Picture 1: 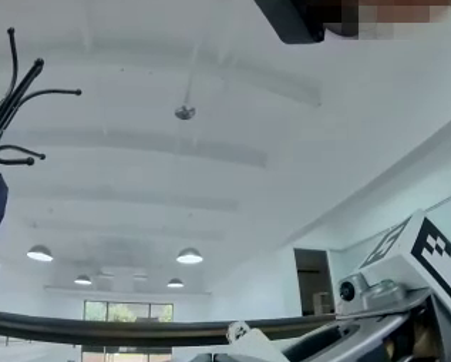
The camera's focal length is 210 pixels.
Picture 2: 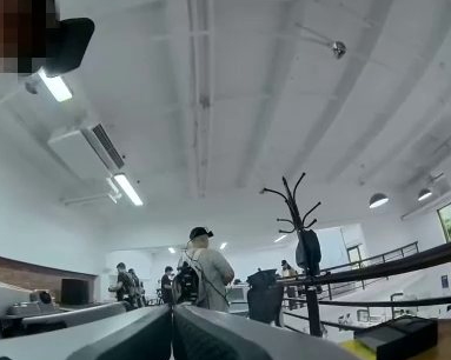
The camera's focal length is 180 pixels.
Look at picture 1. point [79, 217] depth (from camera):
4.65 m
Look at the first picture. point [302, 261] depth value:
4.45 m
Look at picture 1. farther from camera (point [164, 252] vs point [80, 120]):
point [164, 252]
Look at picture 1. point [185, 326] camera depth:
0.50 m
